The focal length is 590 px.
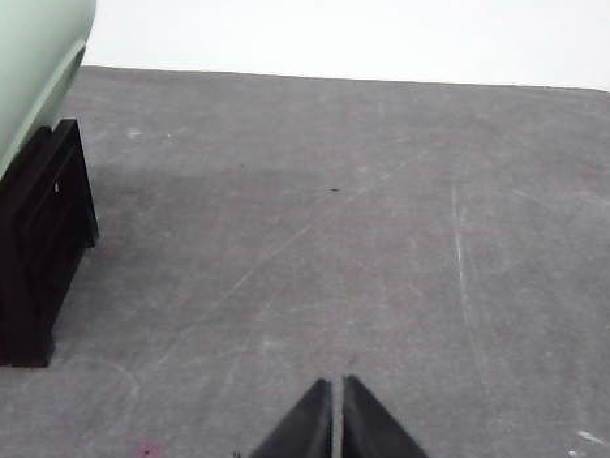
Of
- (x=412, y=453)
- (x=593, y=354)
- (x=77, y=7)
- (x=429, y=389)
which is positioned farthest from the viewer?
(x=593, y=354)

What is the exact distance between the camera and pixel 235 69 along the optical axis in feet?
2.297

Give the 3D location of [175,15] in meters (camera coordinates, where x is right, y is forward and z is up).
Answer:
(-0.141, 0.669, 0.234)

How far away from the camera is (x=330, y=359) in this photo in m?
0.294

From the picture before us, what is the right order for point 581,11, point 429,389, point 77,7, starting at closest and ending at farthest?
point 77,7 → point 429,389 → point 581,11

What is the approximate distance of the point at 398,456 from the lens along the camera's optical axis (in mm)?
87

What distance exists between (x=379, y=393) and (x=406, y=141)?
1.053 ft

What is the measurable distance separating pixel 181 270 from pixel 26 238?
0.103m

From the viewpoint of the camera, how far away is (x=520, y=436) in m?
0.255

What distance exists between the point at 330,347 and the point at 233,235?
122 mm

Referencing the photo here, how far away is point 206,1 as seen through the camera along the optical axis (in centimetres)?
66.3

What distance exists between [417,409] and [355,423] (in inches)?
7.12

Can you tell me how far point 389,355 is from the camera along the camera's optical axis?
0.978ft

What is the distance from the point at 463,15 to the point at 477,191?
0.986ft

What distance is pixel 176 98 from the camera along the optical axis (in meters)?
0.614

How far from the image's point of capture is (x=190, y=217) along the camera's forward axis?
410mm

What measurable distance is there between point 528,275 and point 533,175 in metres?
0.161

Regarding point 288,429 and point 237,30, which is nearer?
point 288,429

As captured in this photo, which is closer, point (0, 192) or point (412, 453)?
point (412, 453)

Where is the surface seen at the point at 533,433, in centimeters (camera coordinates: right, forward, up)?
(10.3, 25.7, -9.2)

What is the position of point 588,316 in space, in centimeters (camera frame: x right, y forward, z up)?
(16.3, 33.0, -5.0)

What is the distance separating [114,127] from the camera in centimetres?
54.0
